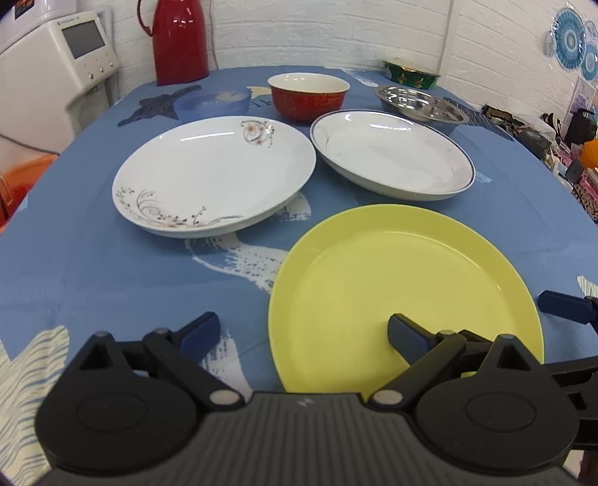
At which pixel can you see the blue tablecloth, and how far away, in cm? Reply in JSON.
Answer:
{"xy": [93, 269], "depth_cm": 16.8}

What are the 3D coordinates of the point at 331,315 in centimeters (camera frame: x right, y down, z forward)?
(1.3, 3.9, 16.1)

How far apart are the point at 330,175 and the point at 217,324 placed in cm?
17.8

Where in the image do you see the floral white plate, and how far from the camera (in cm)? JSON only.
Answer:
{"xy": [215, 176], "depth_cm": 25.0}

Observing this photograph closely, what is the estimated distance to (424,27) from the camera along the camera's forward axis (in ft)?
1.857

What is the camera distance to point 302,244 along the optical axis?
17.3 cm

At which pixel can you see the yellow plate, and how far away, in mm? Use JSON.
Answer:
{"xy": [404, 295], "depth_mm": 172}

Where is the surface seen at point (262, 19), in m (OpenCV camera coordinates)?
(-0.118, -0.584, 0.525)

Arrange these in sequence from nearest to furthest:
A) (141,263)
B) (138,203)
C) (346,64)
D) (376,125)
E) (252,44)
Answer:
(141,263) → (138,203) → (376,125) → (252,44) → (346,64)

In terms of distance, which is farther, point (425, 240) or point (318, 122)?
point (318, 122)

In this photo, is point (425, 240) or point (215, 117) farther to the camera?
point (215, 117)

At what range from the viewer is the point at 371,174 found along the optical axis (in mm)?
257

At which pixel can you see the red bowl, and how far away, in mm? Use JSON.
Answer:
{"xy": [308, 95], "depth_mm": 288}

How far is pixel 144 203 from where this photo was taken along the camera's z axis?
0.203m

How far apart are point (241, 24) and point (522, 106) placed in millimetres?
1062

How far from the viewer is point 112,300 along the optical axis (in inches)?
6.08

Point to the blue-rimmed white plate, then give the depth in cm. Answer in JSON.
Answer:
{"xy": [392, 153], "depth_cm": 29.1}

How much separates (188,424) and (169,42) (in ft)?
2.297

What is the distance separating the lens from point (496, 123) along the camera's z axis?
27.97 inches

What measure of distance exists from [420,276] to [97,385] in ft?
0.617

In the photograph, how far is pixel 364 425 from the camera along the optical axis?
0.050m

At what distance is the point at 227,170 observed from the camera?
0.255 meters
